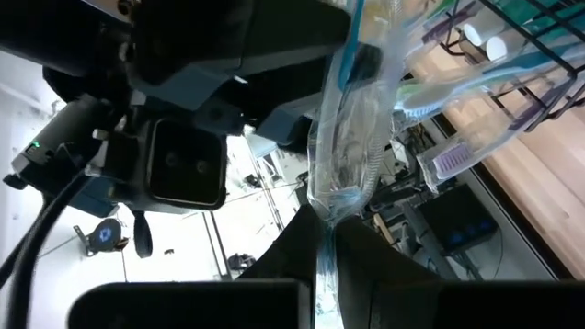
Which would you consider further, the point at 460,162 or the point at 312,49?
the point at 460,162

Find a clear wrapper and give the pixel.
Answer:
(352, 137)

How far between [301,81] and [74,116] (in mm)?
132

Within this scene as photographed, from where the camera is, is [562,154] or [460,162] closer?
[460,162]

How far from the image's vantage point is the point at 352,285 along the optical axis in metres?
0.072

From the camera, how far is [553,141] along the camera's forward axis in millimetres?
368

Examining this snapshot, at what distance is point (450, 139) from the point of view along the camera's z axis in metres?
0.212

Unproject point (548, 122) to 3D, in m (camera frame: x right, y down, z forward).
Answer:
(0.319, -0.052, 0.365)

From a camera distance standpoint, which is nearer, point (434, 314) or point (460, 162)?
point (434, 314)

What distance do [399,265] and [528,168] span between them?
488mm

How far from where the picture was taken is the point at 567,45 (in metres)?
0.190

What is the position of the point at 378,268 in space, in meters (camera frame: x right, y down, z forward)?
(0.018, 0.022, 0.062)

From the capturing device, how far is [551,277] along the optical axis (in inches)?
17.78

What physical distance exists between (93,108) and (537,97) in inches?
11.78

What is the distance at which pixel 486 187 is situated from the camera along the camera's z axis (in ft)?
1.733

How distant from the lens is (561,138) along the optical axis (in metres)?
0.355

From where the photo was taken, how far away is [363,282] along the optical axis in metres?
0.064

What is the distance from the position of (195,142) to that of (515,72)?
0.206 m
